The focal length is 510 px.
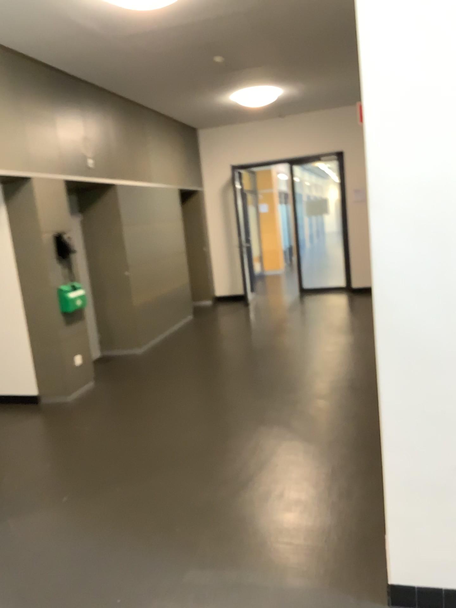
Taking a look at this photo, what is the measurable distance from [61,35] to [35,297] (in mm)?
2197

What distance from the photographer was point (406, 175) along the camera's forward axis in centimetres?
171

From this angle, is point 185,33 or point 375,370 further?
point 185,33

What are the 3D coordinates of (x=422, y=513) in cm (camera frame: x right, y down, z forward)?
(73, 80, 191)

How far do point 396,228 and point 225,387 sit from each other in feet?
10.4

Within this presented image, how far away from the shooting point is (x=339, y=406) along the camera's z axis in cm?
397

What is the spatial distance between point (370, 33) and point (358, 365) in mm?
3581

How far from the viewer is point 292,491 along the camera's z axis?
2.85 metres

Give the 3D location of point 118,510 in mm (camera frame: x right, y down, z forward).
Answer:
(-602, 1186, 2852)

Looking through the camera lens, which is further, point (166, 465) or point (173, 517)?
point (166, 465)

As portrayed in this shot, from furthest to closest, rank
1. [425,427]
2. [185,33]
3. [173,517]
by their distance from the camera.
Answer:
[185,33]
[173,517]
[425,427]

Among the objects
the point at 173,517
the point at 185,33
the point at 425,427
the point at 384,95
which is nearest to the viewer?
the point at 384,95

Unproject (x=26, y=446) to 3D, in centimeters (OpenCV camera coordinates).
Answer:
(-150, 111, 383)

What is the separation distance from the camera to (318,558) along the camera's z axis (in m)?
2.30

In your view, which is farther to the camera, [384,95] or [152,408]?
[152,408]

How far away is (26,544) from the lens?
2646mm

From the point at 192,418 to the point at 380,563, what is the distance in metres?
2.09

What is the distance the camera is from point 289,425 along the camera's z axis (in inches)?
146

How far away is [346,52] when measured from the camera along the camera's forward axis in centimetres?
492

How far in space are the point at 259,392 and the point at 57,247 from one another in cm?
231

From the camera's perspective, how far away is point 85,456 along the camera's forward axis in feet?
11.8

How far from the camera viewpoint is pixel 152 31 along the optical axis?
13.5 ft

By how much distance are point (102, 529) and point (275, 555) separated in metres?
0.94
